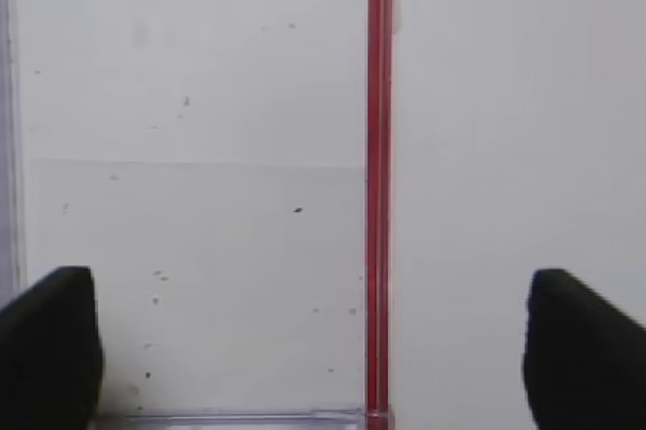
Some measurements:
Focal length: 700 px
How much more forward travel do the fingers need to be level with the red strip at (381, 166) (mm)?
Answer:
It's 182mm.
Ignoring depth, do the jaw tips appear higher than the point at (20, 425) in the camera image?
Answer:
Yes.
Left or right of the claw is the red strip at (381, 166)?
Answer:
Right, as far as I can tell.
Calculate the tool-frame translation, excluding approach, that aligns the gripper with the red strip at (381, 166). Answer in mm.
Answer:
Go 31mm right and 55mm down.
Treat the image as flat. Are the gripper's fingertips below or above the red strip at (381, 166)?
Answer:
The gripper's fingertips appear below the red strip at (381, 166) in the image.
